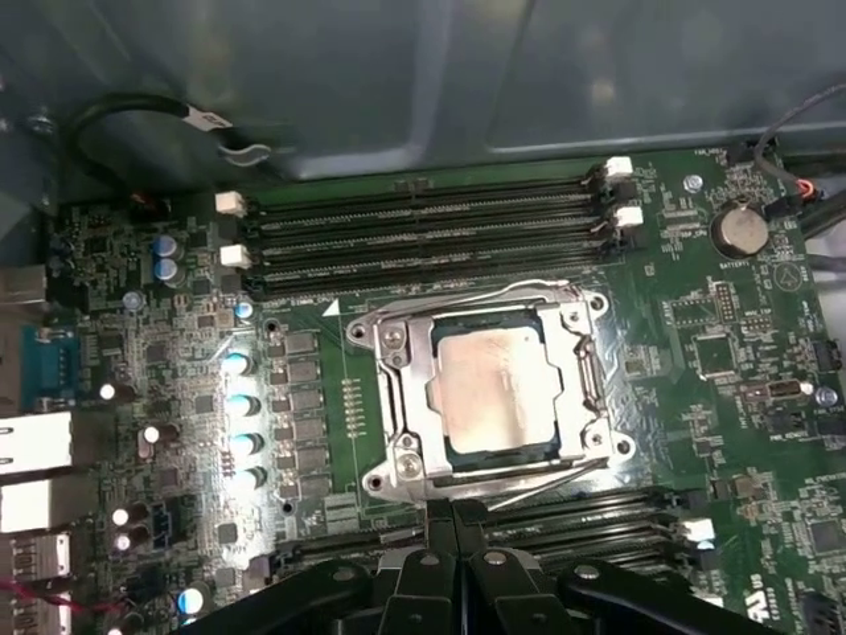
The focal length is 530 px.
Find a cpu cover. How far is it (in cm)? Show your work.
Location: (573, 396)
Edges: (380, 410), (599, 377)
Size in the image = sqrt((599 - 380)**2 + (410 - 377)**2) = 221 px
Actual size ~ 8.3 cm
Distance from the camera = focal length * actual size / size in the image = 530 * 8.3 / 221 = 19.9 cm
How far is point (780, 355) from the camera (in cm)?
21.0
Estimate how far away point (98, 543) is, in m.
0.178
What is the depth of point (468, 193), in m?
0.209
